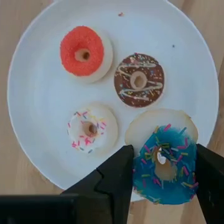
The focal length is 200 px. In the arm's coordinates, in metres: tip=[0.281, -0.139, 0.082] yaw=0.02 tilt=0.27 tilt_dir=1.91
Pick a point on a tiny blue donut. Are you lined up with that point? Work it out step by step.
Tiny blue donut: pixel (164, 164)
Where the gripper would land: (159, 148)
Error right in the picture ≈ 0.002 m
Error up in the picture ≈ -0.004 m
Picture right, in the arm's axes = (cos(yaw), sin(yaw)) = (cos(0.02), sin(0.02)) = (1.000, 0.020)
Picture up, in the arm's axes = (-sin(yaw), cos(yaw)) = (-0.020, 1.000)
Move = error right × picture right + error up × picture up = 0.002 × (1.000, 0.020) + (-0.004) × (-0.020, 1.000) = (0.002, -0.004) m
Goal = tip + move = (0.281, -0.139) + (0.002, -0.004) = (0.283, -0.143) m
Distance to move = √(0.002² + (-0.004)²) = 0.004 m
Lined up (within 0.02 m)? 0.004 < 0.02, so yes
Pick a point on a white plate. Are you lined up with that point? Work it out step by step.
White plate: pixel (40, 93)
Where the gripper would land: (159, 148)
Error right in the picture ≈ -0.121 m
Error up in the picture ≈ 0.031 m
Picture right, in the arm's axes = (cos(yaw), sin(yaw)) = (cos(0.02), sin(0.02)) = (1.000, 0.020)
Picture up, in the arm's axes = (-sin(yaw), cos(yaw)) = (-0.020, 1.000)
Move = error right × picture right + error up × picture up = -0.121 × (1.000, 0.020) + 0.031 × (-0.020, 1.000) = (-0.122, 0.029) m
Goal = tip + move = (0.281, -0.139) + (-0.122, 0.029) = (0.159, -0.110) m
Distance to move = √((-0.122)² + 0.029²) = 0.125 m
Lined up (within 0.02 m)? 0.125 ≥ 0.02, so no
